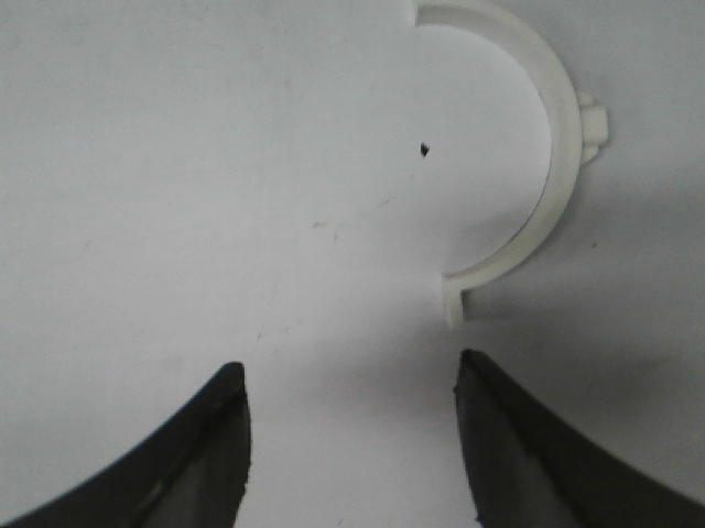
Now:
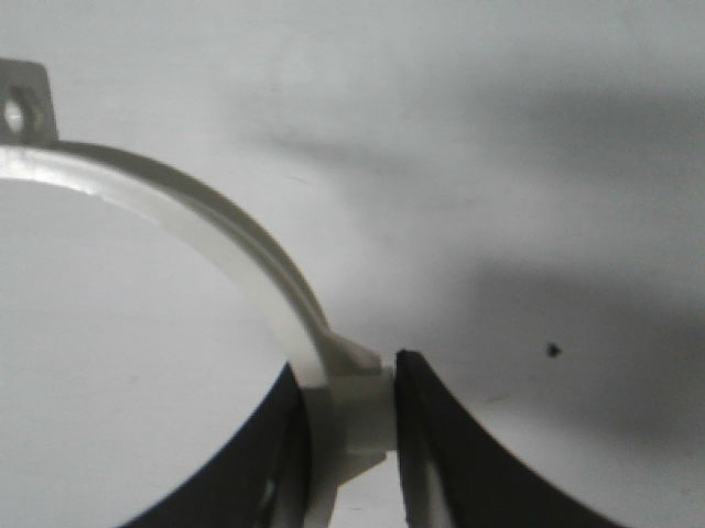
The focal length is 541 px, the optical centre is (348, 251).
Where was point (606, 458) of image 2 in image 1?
[484, 229]
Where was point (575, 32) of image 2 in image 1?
out of view
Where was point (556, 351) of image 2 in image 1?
[425, 150]
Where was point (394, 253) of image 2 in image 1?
[294, 95]
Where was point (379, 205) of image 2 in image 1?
[277, 60]
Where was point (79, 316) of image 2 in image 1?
[49, 194]
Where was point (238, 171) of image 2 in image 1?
[167, 53]
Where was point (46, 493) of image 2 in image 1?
[27, 365]
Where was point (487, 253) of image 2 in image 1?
[362, 82]
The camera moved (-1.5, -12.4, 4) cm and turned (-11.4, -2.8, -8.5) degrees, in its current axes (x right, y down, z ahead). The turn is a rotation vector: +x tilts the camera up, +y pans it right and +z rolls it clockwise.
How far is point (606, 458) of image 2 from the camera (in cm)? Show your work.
Match in image 1: (484, 229)
Lens distortion: small
With the camera's turn undone = (484, 229) rotated by (11.4, 2.8, 8.5) degrees = (526, 142)
Shift in y = 142 − 458 = -316 px
Pixels from centre = 142 − 251 = -109 px
Depth = (focal length × move down − pixels from centre × move ahead) ÷ shift = (541 × (-12.4) − (-109) × 4) ÷ (-316) = (-6708.4 − (-436)) ÷ (-316) = -6272.4 ÷ (-316) = 19.8 cm
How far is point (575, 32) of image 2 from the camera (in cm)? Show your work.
Match in image 1: out of view, so can't triangulate
Estimated depth ≈ 17.2 cm
